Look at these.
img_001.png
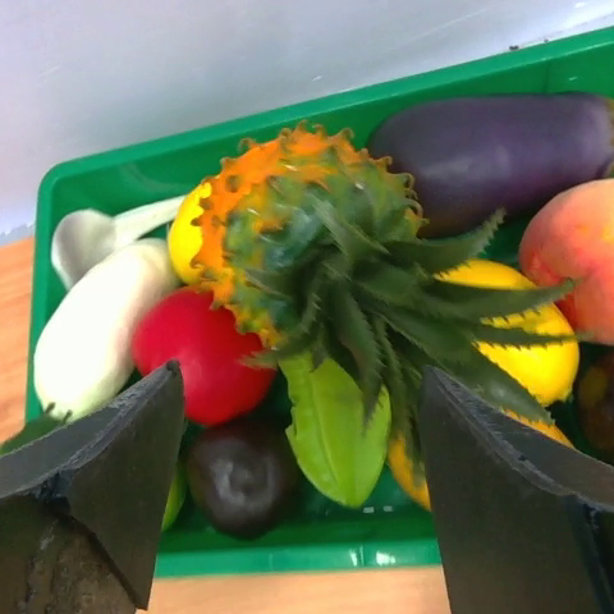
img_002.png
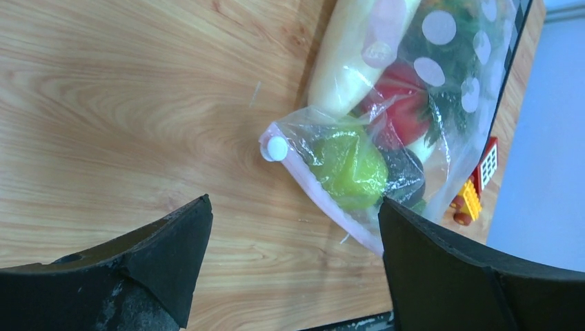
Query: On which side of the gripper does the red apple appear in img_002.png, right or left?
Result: right
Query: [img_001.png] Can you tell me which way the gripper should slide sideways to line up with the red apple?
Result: left
